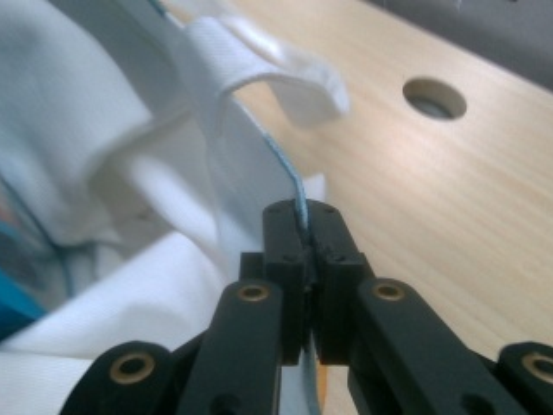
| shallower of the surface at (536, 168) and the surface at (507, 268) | The surface at (507, 268). |
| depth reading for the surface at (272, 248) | 83 millimetres. |
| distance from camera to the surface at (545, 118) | 299 millimetres. |
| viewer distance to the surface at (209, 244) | 184 millimetres. |
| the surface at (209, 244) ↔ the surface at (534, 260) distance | 187 millimetres. |
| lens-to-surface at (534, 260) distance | 222 millimetres. |
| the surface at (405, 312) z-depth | 66 millimetres. |
